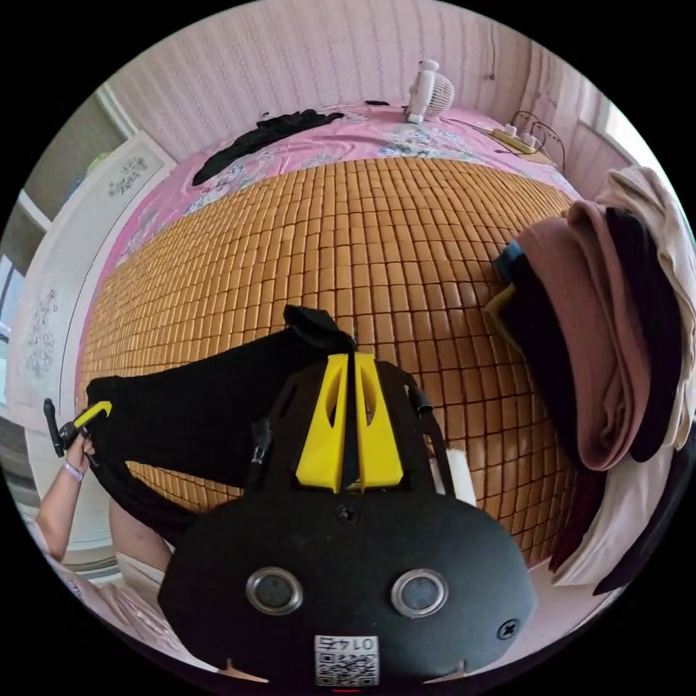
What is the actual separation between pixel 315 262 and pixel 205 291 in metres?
0.237

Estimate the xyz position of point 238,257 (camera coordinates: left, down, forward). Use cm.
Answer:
(22.0, -19.6, 34.4)

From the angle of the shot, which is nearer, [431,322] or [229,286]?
[431,322]

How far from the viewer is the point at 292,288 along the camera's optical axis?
300 millimetres

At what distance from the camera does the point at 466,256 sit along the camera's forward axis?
0.272 m

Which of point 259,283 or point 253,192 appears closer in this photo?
point 259,283

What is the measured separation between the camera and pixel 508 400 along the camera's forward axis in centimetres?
21.1

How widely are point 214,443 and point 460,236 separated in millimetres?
518

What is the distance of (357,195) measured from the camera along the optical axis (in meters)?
0.339

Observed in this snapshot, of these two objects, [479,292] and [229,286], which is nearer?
[479,292]

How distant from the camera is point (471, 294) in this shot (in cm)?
25.5

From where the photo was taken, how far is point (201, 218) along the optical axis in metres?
0.434

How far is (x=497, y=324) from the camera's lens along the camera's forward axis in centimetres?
22.5

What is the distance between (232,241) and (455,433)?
0.535 meters

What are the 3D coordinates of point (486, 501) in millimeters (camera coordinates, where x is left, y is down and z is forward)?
(-177, 186, 184)

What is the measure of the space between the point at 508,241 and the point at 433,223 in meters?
0.147

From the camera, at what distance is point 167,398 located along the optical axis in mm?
287

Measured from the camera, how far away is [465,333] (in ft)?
0.799

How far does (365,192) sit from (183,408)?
1.757 feet

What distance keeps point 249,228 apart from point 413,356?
1.386 feet

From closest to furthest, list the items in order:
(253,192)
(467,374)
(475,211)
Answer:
(467,374)
(475,211)
(253,192)

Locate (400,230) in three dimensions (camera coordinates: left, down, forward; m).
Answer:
(-0.088, -0.212, 0.301)

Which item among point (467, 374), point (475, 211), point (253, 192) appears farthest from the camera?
point (253, 192)
